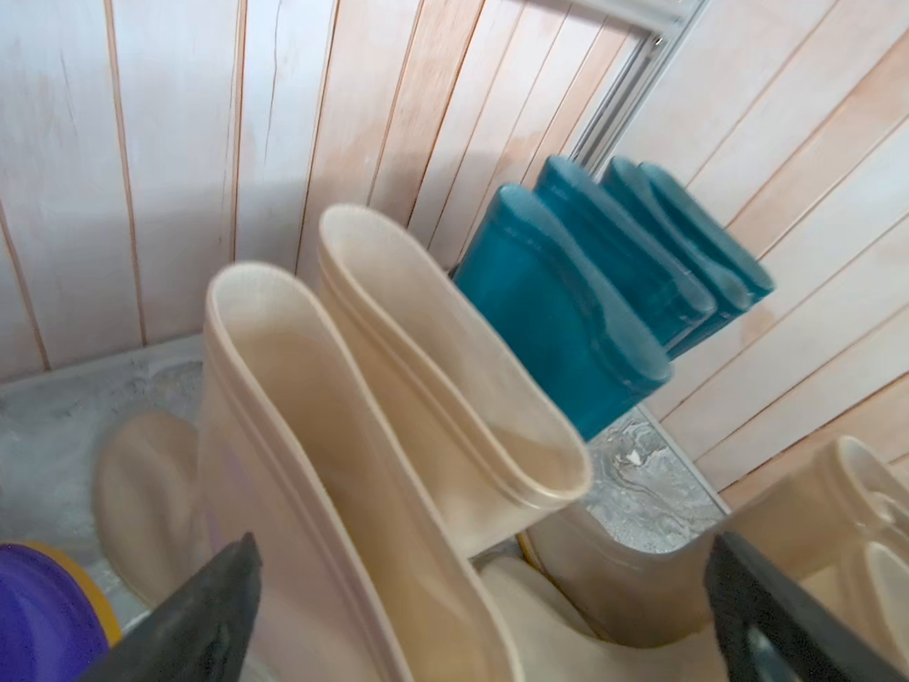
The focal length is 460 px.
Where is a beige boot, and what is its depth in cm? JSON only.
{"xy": [492, 445], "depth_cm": 18.1}
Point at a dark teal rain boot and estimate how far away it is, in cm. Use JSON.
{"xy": [566, 322], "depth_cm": 28.4}
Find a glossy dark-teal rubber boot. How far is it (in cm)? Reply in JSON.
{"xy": [626, 182], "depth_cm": 39.6}
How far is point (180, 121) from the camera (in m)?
0.328
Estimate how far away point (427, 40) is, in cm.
40.6
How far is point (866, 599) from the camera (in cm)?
21.3
